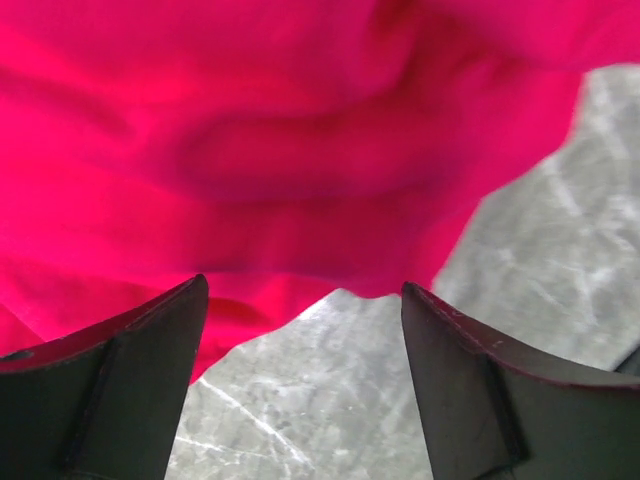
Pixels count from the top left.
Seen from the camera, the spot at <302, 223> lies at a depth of 16.8 centimeters.
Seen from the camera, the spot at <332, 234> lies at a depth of 17.0 centimeters.
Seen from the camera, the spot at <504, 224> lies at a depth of 18.4 centimeters.
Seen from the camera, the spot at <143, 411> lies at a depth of 9.6 centimeters.
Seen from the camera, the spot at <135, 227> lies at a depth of 16.2 centimeters.
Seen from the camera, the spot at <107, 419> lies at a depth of 8.1 centimeters.
